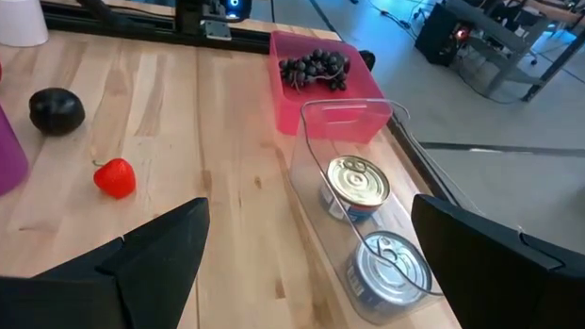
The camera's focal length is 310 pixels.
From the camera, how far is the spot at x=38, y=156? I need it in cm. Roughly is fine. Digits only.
35

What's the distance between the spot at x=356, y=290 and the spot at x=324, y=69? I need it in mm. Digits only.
426

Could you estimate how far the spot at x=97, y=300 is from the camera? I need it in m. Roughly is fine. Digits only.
0.05

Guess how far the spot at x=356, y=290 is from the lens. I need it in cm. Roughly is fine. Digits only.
33

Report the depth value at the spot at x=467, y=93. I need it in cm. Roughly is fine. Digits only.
298

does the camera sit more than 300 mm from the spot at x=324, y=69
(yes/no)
Yes

